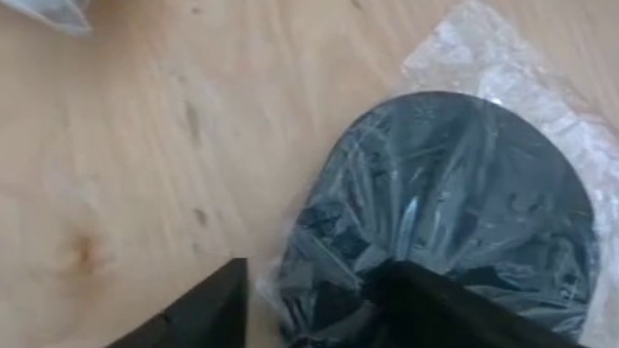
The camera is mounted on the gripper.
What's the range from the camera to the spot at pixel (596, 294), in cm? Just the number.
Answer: 10.5
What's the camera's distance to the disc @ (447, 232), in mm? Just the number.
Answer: 99
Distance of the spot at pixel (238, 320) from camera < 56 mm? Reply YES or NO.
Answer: NO
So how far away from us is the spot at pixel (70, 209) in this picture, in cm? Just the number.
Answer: 10.1
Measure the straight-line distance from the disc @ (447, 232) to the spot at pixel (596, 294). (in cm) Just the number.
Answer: 3.9
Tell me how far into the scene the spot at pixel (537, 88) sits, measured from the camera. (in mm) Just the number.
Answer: 121
